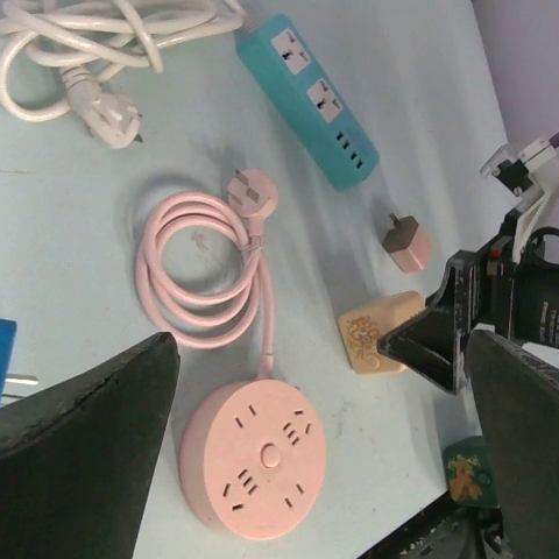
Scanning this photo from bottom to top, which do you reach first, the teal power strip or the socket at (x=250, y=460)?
the socket
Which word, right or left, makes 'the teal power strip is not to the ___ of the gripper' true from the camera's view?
right
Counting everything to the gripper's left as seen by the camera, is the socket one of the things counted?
yes
